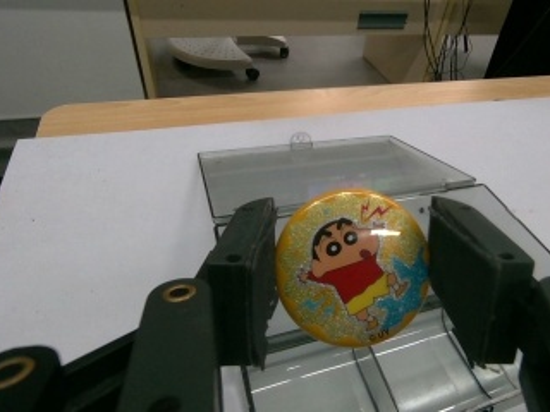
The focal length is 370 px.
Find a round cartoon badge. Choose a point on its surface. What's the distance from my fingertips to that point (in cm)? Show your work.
Where the fingertips would meet: at (346, 230), depth ≈ 11.4 cm
Round cartoon badge: at (351, 246), depth ≈ 9.1 cm
Ahead = object depth - fingertip depth = 9.1 - 11.4 = -2.3 cm
Right of the fingertips ≈ -0.1 cm
Down from the fingertips ≈ 0.2 cm
Distance = √(ahead² + right² + down²) = √((-2.3)² + (-0.1)² + 0.2²) = 2.3 cm
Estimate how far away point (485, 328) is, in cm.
7.3
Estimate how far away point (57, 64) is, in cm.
122.7
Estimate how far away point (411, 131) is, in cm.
38.6
